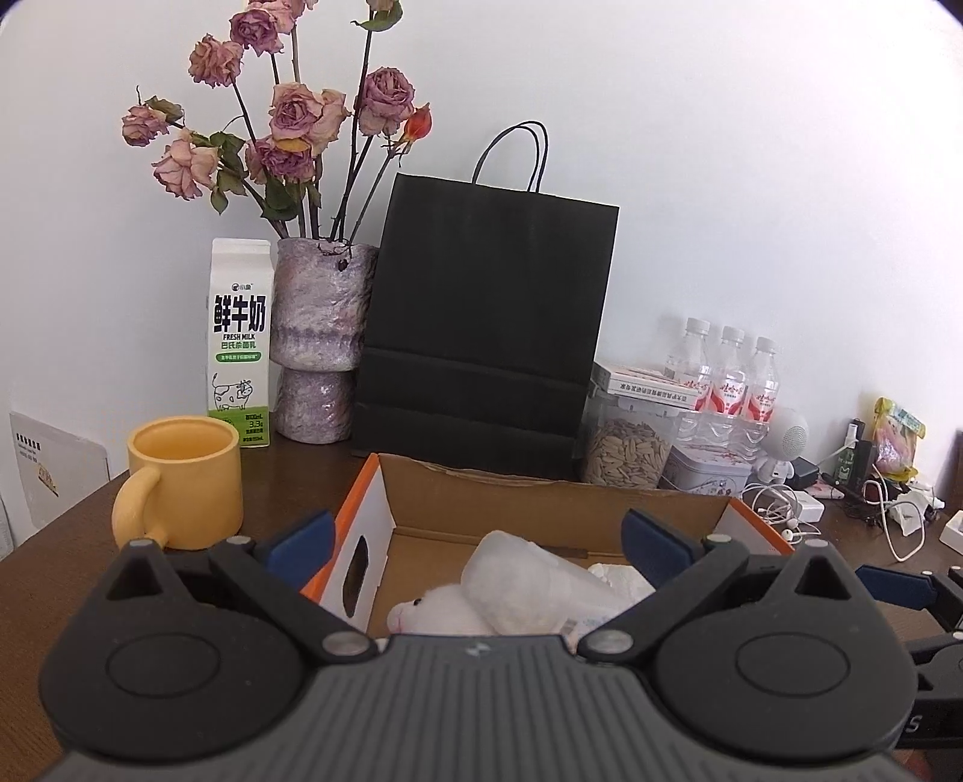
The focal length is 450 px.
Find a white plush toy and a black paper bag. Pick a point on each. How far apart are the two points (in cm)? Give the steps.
White plush toy: at (434, 614), depth ≈ 21.3 cm
Black paper bag: at (488, 325), depth ≈ 48.0 cm
Difference in the image plane ≈ 19.4 cm
Depth difference = 48.0 - 21.3 = 26.7 cm
Distance = √(difference in the image plane² + depth difference²) = √(19.4² + 26.7²) = 33.0 cm
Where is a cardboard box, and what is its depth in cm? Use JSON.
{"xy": [530, 488], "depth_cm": 35.5}
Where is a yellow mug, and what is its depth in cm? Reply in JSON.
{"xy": [184, 482], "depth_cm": 26.1}
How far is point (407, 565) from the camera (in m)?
0.325
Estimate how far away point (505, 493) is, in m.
0.356
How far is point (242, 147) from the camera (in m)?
0.424
